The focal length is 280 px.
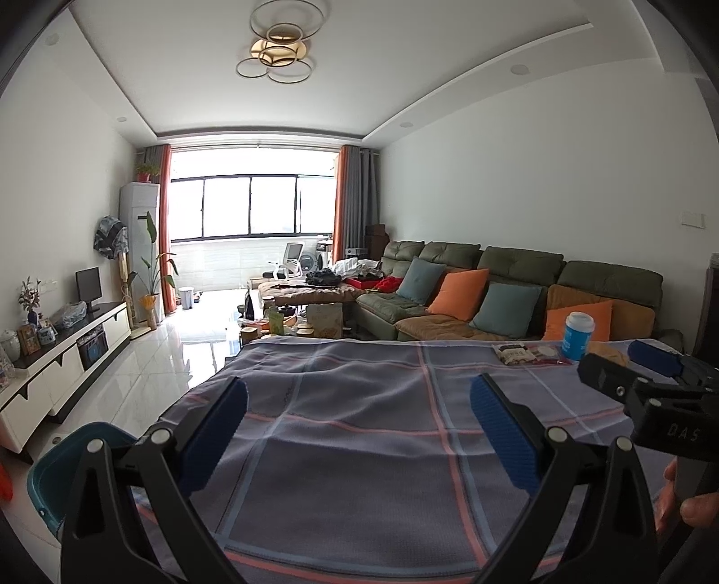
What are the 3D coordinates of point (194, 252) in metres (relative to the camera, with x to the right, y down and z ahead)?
(-2.943, -0.814, 4.209)

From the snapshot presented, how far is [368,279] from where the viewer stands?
9.931 ft

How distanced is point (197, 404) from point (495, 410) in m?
0.298

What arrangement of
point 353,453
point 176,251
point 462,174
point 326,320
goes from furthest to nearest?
point 176,251 > point 462,174 > point 326,320 > point 353,453

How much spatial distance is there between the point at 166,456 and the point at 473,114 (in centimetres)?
302.5

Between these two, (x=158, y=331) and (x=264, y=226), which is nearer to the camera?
(x=158, y=331)

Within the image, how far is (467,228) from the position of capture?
2435 mm

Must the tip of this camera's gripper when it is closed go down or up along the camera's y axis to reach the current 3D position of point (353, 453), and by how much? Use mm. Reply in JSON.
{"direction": "down", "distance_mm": 95}

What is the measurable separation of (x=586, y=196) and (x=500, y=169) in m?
0.861

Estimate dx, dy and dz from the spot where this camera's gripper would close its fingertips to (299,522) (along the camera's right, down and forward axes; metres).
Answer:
(-0.042, 0.118, 0.009)

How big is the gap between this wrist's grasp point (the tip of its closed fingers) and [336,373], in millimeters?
227

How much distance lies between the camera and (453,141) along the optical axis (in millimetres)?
2465

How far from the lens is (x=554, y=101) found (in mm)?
1291

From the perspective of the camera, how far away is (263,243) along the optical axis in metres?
4.706

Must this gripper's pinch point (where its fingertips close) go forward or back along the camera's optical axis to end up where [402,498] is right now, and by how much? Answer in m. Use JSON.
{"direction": "forward", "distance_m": 0.034}

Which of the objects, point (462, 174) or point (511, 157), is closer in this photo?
point (511, 157)

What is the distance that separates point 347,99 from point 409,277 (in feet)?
6.616

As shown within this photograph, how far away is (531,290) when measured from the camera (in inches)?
57.96

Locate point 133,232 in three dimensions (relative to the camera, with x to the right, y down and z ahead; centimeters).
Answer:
(-263.3, -76.3, 233.2)

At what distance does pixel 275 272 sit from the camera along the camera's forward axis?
3891 millimetres

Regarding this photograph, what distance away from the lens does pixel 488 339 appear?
1.441 m

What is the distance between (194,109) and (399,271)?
296.4 cm

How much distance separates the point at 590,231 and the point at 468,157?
4.788 ft

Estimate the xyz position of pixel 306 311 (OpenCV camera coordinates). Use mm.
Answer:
(-245, 59, 1229)

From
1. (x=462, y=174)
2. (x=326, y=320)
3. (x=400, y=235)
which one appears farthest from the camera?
(x=400, y=235)

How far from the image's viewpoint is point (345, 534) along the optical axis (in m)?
0.133

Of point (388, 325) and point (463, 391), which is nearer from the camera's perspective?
point (463, 391)
